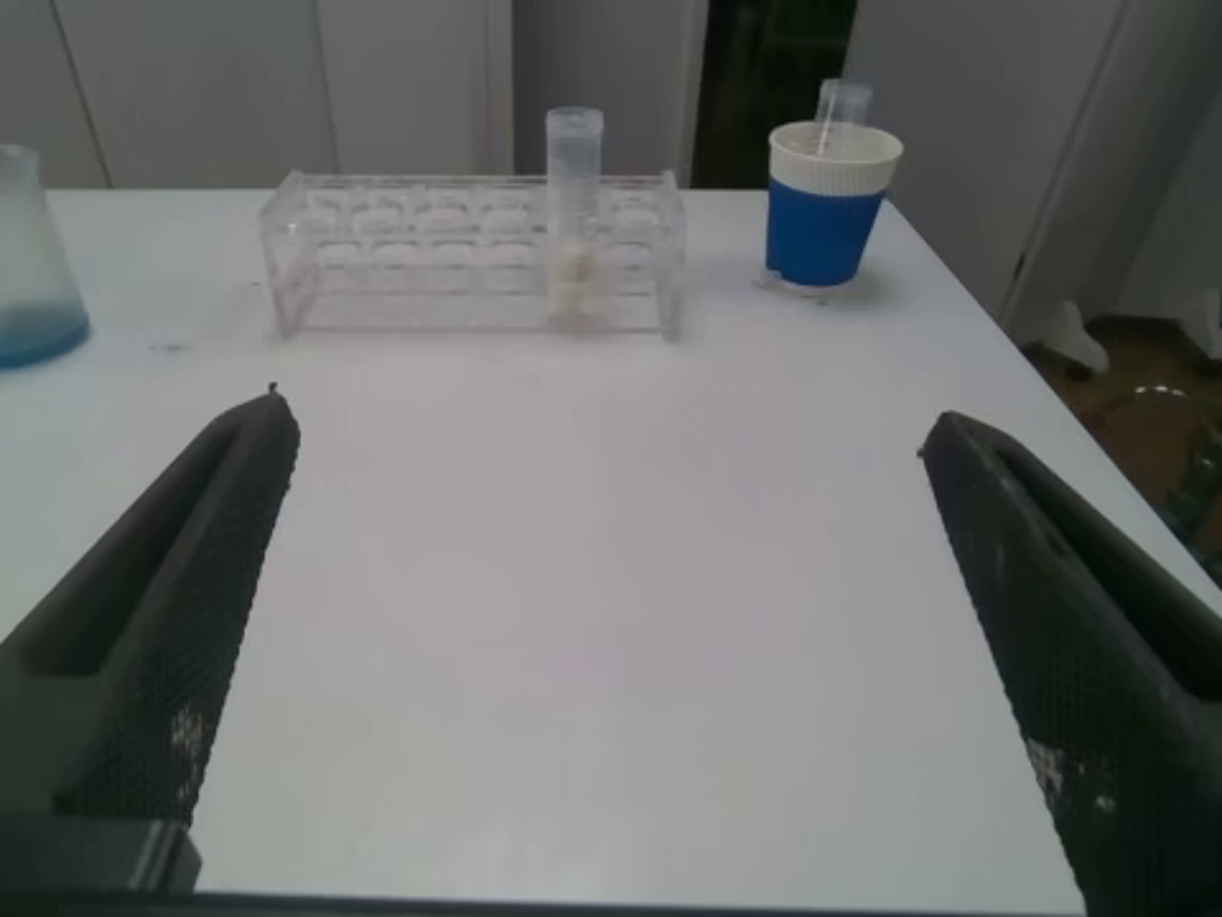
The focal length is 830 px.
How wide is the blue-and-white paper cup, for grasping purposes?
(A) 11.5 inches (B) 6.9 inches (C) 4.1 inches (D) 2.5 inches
(D)
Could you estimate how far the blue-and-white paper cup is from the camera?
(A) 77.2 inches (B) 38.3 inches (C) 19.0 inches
(C)
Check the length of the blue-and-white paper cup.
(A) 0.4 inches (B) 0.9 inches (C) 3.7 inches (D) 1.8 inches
(C)
